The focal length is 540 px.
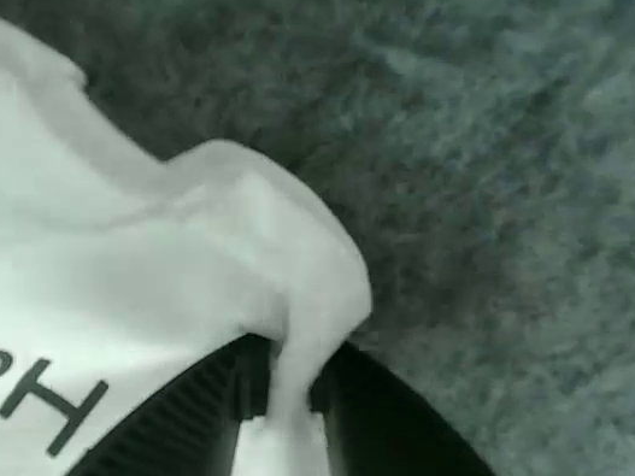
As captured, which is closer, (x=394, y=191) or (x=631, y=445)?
(x=394, y=191)

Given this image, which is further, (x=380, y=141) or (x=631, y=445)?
(x=631, y=445)

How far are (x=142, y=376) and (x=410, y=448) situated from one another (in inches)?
2.46

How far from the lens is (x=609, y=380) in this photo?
5.28 inches

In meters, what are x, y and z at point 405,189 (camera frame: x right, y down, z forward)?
(0.017, -0.009, 0.108)

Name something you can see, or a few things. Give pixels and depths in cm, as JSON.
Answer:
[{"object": "white shirt", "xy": [96, 291], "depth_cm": 11.2}]

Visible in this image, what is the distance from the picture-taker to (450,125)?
0.10 metres

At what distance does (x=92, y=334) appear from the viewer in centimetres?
11.5

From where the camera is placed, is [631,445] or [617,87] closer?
[617,87]

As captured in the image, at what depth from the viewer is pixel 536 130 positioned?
4.13 inches

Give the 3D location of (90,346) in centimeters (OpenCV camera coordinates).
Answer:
(-4.9, 2.3, 11.6)

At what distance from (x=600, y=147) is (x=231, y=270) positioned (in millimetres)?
76

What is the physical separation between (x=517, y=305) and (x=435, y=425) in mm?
39

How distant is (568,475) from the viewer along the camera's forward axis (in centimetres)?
14.8

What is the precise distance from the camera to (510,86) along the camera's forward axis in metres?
0.10

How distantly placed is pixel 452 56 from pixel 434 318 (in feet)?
0.18

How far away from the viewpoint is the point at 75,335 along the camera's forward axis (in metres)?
0.11

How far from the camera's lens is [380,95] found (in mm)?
100
